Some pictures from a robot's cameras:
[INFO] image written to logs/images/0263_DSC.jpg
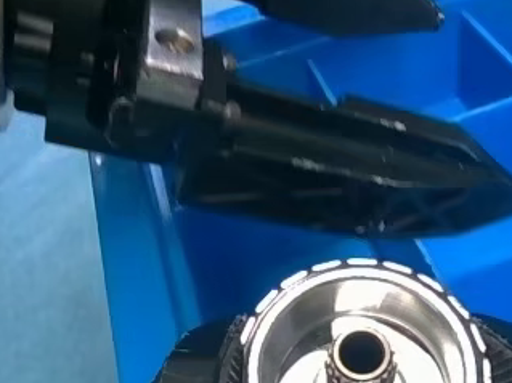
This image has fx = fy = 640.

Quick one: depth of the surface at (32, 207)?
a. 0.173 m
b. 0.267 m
b
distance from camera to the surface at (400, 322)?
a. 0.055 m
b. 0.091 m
b
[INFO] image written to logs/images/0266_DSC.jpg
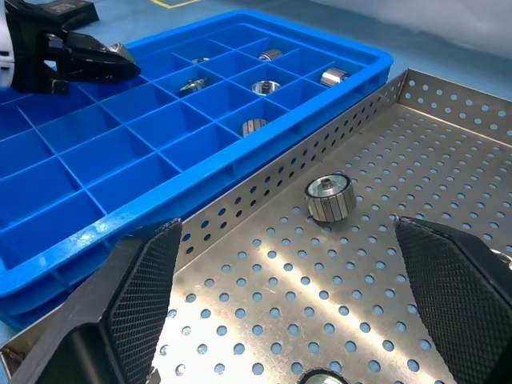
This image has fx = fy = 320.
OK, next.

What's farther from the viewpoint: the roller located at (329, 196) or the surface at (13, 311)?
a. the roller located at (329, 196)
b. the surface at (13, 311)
a
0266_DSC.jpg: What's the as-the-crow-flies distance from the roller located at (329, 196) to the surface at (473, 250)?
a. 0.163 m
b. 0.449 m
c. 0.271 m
a
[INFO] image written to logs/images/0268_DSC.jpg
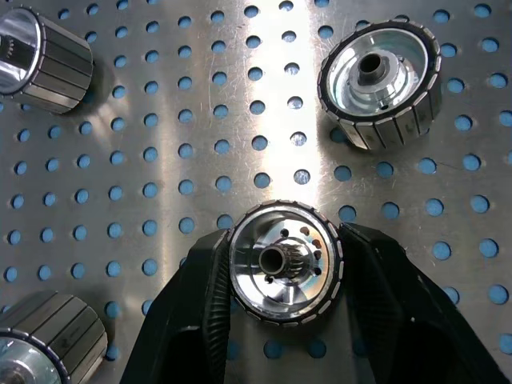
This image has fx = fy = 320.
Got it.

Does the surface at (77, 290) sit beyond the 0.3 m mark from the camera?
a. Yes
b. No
b
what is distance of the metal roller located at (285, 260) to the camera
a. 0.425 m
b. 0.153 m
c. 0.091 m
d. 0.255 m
c
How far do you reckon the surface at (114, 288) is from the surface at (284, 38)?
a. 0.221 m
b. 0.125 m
b
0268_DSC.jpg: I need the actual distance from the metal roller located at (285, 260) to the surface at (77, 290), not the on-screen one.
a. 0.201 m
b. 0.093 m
b
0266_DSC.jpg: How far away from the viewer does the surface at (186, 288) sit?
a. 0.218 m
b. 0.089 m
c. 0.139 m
a
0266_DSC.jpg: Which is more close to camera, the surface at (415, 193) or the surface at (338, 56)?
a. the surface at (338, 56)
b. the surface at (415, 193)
b
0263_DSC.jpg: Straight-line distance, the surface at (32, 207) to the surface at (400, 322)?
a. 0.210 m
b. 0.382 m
a
